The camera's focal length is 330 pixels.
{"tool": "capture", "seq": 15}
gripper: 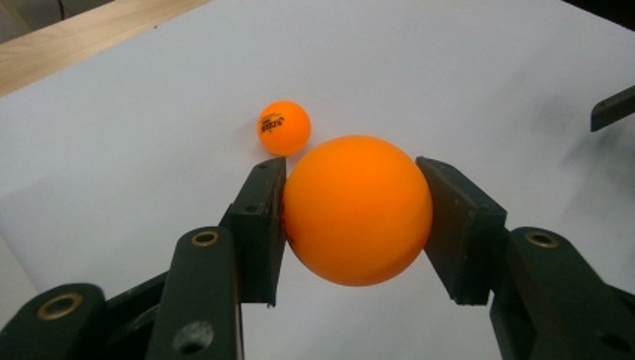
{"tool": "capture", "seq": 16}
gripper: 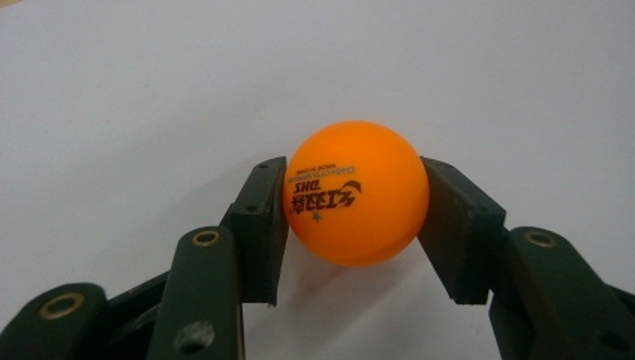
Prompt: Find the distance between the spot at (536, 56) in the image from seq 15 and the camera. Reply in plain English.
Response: The depth is 342 millimeters.

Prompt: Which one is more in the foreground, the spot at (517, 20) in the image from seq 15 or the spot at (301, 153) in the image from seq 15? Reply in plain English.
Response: The spot at (301, 153) in the image from seq 15, by the look of it.

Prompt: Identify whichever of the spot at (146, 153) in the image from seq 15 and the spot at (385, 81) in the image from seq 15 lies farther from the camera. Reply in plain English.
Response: That's the spot at (385, 81) in the image from seq 15.

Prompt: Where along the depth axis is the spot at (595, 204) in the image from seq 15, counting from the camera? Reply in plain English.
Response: Roughly 252 millimeters.

